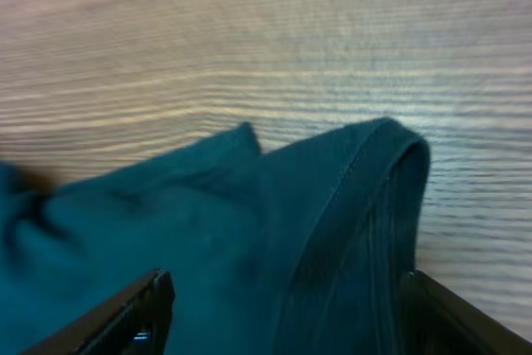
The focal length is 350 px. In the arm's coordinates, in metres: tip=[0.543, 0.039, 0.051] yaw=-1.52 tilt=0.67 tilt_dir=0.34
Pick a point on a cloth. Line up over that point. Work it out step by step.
Cloth: pixel (277, 229)
Going straight down, the gripper lands at: (312, 270)
Offset right in the image ≈ -0.016 m
Offset up in the image ≈ 0.018 m
Image right, in the arm's axes = (cos(yaw), sin(yaw)) = (cos(-1.52), sin(-1.52)) = (0.051, -0.999)
Image up, in the arm's axes = (-sin(yaw), cos(yaw)) = (0.999, 0.051)
Move = offset right * image right + offset up * image up = -0.016 * (0.051, -0.999) + 0.018 * (0.999, 0.051) = (0.017, 0.017) m
New position = tip + move = (0.543, 0.039) + (0.017, 0.017) = (0.560, 0.056) m
Length of the move = sqrt(0.017^2 + 0.017^2) = 0.024 m
Lined up before the move (within 0.02 m)? 0.024 >= 0.02, so no
